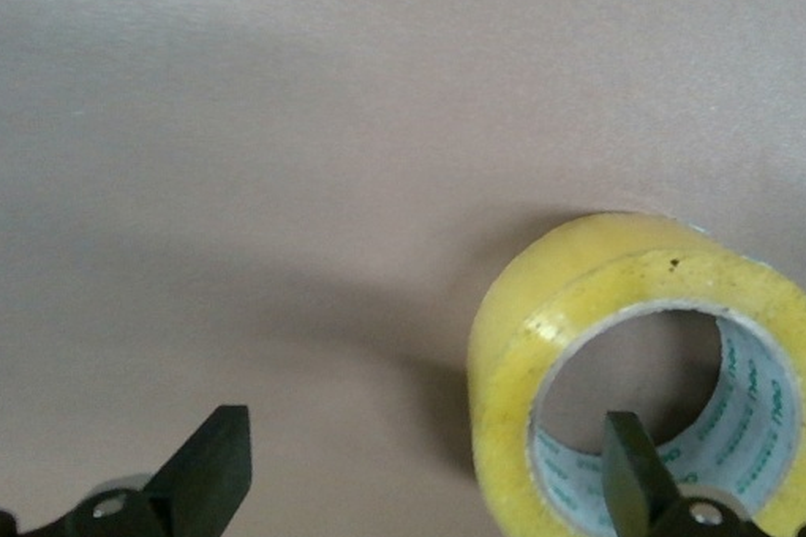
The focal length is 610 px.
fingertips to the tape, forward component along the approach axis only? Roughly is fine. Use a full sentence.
The forward offset of the tape from the gripper's fingertips along the approach axis is 2 centimeters.
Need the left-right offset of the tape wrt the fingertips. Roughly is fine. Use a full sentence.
The arm's lateral step to align the jaws with the tape is 10 centimeters to the right.
